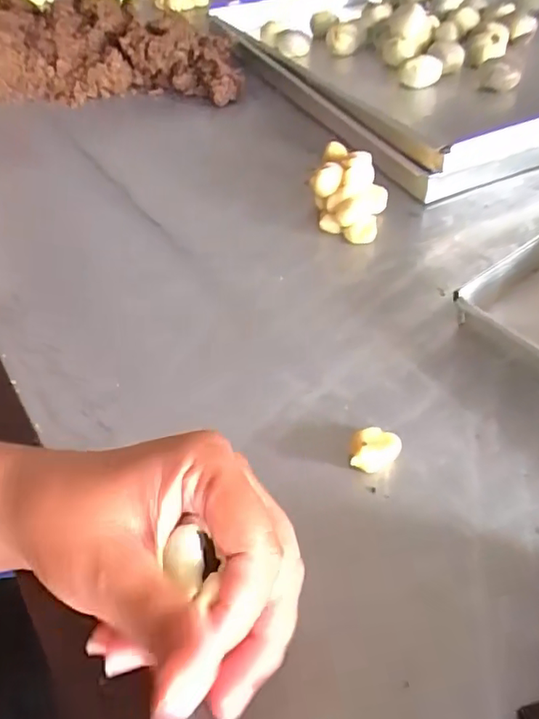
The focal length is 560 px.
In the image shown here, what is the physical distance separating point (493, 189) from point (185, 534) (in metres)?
0.42

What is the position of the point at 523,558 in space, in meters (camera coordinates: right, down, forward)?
(0.122, 0.095, 0.267)

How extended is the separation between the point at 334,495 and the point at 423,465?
0.174ft

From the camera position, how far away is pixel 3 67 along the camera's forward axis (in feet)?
2.10

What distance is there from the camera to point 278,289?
1.340ft

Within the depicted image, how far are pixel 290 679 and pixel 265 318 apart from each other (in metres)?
0.23

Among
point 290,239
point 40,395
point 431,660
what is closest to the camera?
point 431,660

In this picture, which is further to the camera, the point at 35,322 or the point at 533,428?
the point at 35,322

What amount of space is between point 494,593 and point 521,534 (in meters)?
0.04

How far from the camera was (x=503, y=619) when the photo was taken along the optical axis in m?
0.25

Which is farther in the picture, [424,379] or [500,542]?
[424,379]

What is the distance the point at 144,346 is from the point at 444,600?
9.21 inches

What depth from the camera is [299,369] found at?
14.02 inches

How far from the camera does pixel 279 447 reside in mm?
313

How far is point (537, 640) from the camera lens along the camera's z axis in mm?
243

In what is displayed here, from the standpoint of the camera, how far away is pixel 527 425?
32.0 cm

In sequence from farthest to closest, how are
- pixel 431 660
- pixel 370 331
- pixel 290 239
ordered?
pixel 290 239, pixel 370 331, pixel 431 660

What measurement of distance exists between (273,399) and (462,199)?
0.27m

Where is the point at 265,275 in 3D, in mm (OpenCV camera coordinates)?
(-3, -63, 419)

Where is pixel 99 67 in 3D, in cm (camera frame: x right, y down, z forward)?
(-18.8, -32.5, 61.9)

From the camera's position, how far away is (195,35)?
0.66 metres

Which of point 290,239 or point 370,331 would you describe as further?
point 290,239

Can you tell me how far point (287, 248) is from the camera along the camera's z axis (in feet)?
1.46
